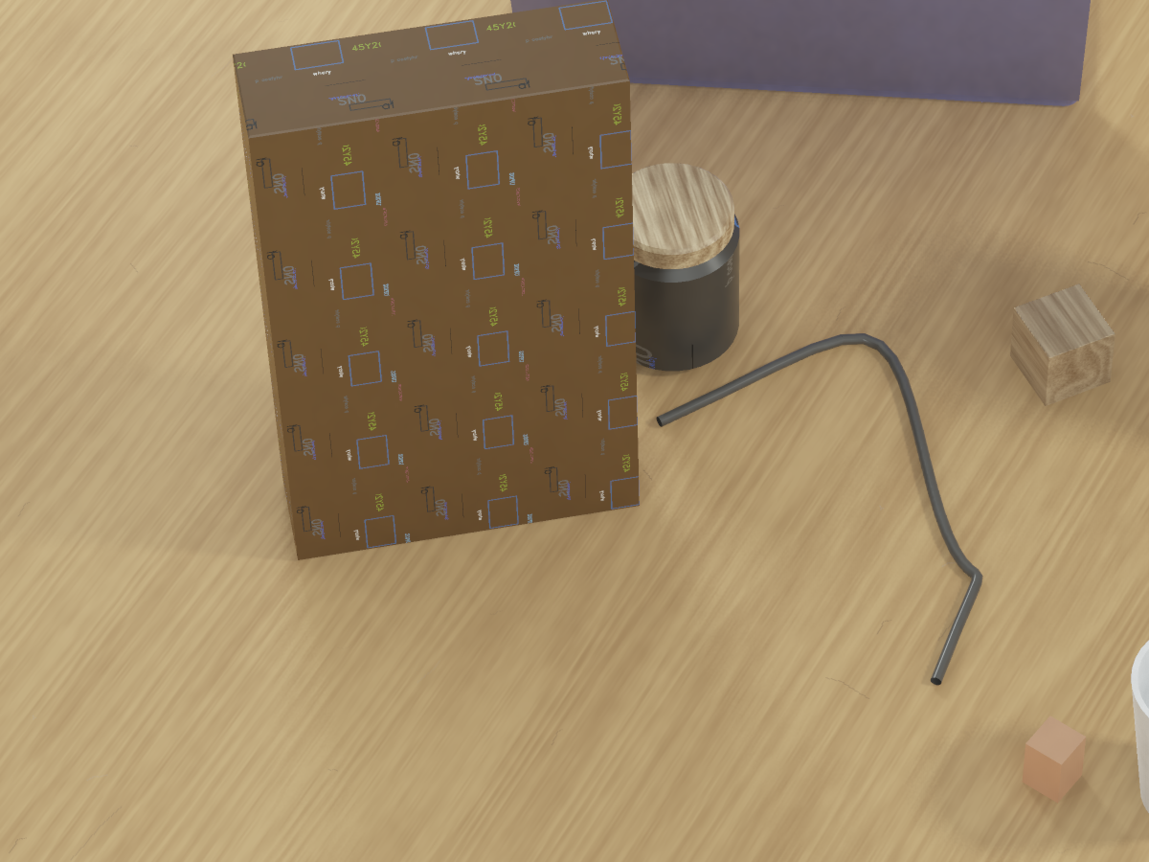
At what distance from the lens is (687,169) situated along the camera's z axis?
2.321m

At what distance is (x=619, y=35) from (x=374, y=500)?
33.5cm

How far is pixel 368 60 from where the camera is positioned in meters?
2.073

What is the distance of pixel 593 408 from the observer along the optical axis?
2.233 m

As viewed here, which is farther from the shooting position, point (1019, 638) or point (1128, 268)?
point (1128, 268)

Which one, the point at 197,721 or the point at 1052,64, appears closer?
the point at 197,721

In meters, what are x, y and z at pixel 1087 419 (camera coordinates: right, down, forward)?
(0.267, -0.006, 2.329)

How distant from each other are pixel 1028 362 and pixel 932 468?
0.273 ft

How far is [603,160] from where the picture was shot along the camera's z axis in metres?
2.098

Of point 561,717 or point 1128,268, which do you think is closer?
point 561,717

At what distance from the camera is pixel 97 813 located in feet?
7.165

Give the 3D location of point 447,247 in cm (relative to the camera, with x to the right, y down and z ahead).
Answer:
(-6.0, -8.7, 212.4)

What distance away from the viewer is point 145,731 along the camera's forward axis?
2215mm

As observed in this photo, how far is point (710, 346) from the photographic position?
92.28 inches

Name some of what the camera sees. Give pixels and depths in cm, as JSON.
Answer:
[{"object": "box", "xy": [446, 274], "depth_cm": 213.8}]

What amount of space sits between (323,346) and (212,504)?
179 mm

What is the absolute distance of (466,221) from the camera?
211.3 cm

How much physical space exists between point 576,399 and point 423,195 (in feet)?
0.583
